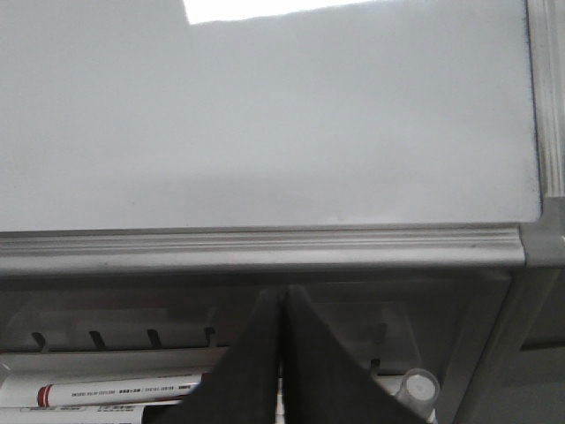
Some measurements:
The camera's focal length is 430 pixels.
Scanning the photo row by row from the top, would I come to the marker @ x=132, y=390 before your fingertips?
no
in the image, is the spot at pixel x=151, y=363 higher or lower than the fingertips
lower
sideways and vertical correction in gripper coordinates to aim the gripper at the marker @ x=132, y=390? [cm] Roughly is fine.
left 10, down 15
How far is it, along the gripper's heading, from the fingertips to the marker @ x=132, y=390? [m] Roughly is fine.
0.14
